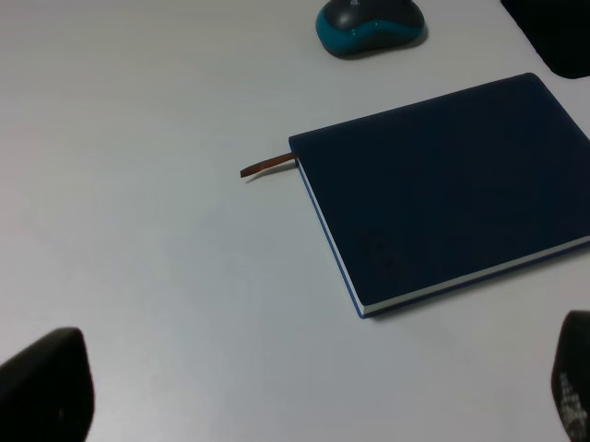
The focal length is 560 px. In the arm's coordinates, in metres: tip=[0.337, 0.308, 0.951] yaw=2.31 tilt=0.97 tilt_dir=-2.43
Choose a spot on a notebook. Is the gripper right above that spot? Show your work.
Notebook: pixel (452, 185)
Spot straight below the gripper: below the picture
Error right in the picture ~ 0.116 m
Error up in the picture ~ 0.199 m
Picture right, in the arm's axes = (cos(yaw), sin(yaw)) = (cos(2.31), sin(2.31)) = (-0.674, 0.739)
Picture up, in the arm's axes = (-sin(yaw), cos(yaw)) = (-0.739, -0.674)
Move = error right * picture right + error up * picture up = 0.116 * (-0.674, 0.739) + 0.199 * (-0.739, -0.674) = (-0.225, -0.048) m
Target = tip + move = (0.337, 0.308) + (-0.225, -0.048) = (0.112, 0.260) m
Length of the move = sqrt((-0.225)**2 + (-0.048)**2) = 0.230 m
Lined up (within 0.02 m)? 0.230 >= 0.02, so no
